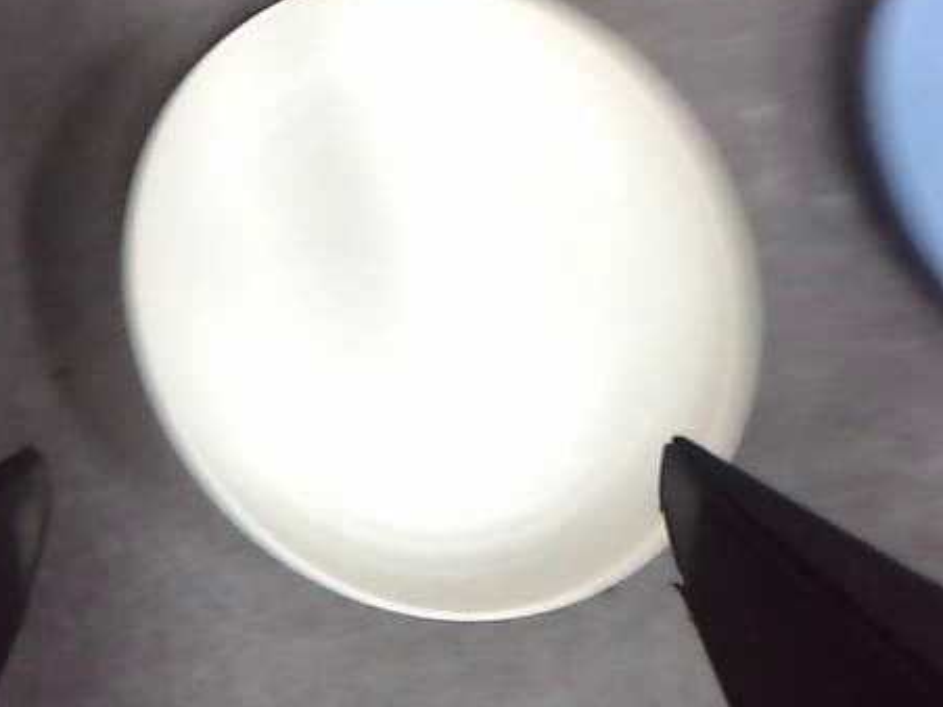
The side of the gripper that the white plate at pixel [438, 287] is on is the right.
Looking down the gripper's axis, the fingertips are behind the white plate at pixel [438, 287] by 189 millimetres.
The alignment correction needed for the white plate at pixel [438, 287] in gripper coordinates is 26 millimetres to the right and 55 millimetres down.
